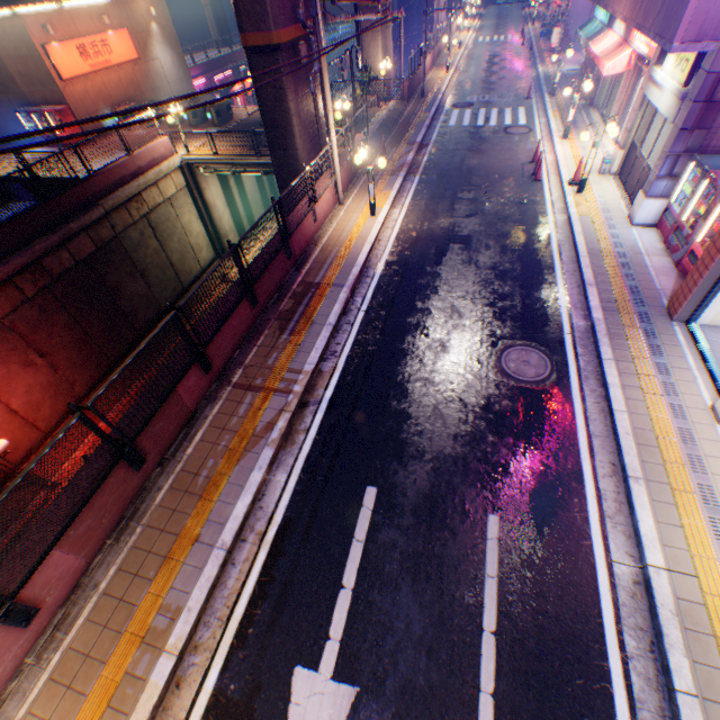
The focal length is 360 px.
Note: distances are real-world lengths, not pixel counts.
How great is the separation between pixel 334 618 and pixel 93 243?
1779 centimetres

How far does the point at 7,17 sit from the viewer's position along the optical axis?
1886cm

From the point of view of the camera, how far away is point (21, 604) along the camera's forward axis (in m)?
4.86

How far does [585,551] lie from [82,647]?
7575mm

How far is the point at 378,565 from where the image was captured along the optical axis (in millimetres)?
5719

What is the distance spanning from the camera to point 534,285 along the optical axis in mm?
10109

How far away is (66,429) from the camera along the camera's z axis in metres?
4.98

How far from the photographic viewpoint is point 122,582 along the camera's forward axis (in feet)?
18.7

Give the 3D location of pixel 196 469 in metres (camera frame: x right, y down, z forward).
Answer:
(-3.14, 2.11, 6.91)

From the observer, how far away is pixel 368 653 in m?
5.00

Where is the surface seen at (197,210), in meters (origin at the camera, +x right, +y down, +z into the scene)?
(-9.69, -8.89, 21.47)

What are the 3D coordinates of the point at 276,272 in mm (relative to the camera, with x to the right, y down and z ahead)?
(-2412, -2509, 10359)

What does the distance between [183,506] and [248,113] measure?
25726mm

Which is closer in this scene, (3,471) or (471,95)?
(3,471)

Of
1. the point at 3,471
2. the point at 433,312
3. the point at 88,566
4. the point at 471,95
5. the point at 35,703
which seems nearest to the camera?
the point at 35,703

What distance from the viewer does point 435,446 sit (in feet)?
23.1

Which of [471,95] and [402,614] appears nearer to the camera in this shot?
[402,614]

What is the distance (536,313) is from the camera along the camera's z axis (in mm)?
9328

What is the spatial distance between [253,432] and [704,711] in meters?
7.44

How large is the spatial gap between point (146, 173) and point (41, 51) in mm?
10338

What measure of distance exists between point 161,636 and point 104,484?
247 centimetres

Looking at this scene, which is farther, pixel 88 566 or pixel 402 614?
pixel 88 566

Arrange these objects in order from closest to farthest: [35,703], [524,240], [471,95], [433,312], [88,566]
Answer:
[35,703], [88,566], [433,312], [524,240], [471,95]
